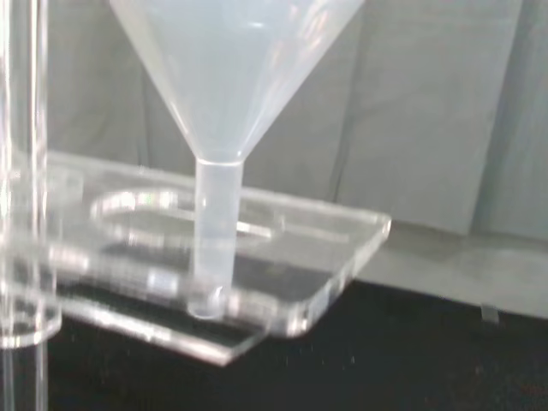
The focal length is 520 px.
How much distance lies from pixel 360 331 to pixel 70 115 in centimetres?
82.1

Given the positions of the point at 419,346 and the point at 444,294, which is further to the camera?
the point at 444,294

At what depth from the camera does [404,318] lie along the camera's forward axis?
1.779 feet

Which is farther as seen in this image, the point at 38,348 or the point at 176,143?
the point at 176,143

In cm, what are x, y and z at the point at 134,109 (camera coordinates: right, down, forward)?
(-27.8, -19.0, 102.6)

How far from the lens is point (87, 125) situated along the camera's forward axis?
106.7cm

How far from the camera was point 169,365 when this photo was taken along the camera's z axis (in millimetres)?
414

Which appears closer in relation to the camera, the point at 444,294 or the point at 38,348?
the point at 38,348

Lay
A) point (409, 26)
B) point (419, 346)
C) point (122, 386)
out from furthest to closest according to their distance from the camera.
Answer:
point (409, 26), point (419, 346), point (122, 386)

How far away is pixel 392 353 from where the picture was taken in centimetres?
46.9

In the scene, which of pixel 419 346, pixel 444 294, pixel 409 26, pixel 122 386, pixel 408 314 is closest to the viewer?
pixel 122 386

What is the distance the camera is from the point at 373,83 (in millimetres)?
913

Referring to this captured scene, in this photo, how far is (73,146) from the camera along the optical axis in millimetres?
1089

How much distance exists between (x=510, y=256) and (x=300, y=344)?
607 millimetres

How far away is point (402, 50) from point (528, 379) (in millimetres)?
604

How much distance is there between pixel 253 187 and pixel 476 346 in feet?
1.92

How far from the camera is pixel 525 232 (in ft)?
2.97

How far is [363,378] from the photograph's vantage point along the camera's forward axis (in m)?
0.42

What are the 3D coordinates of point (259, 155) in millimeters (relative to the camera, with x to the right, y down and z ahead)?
(-31, -97, 990)

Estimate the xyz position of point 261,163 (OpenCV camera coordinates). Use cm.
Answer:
(-2.8, -8.1, 99.3)

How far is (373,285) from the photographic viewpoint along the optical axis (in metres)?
0.62

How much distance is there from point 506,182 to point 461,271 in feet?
0.59

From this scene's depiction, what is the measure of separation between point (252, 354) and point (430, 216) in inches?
22.54
